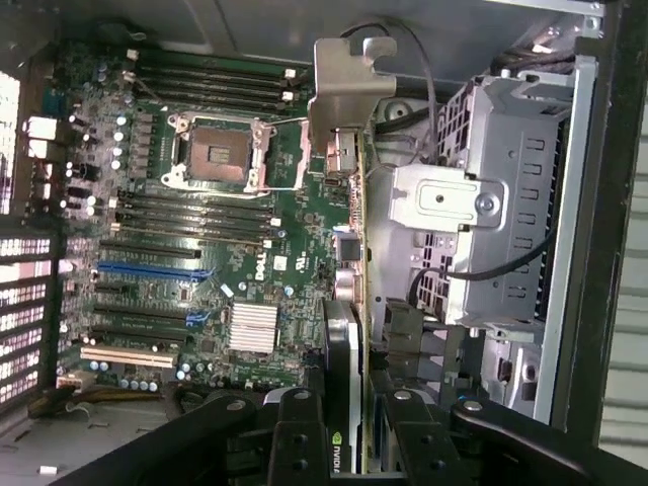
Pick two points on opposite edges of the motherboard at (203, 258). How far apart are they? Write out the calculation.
Actual span ≈ 31.1 cm
Opposite edges: (203, 57), (203, 384)
Span in the image = 384 − 57 = 327 px
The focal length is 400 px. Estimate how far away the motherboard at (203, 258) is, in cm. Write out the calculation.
Distance from the camera = focal length × actual span ÷ span in the image = 400 × 31.1 ÷ 327 = 38.0 cm
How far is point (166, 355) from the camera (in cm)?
37.1
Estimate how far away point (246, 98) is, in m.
0.37
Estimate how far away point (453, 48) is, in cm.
31.3
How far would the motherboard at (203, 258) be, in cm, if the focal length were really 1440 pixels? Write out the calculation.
Distance from the camera = focal length × actual span ÷ span in the image = 1440 × 31.1 ÷ 327 = 137.0 cm
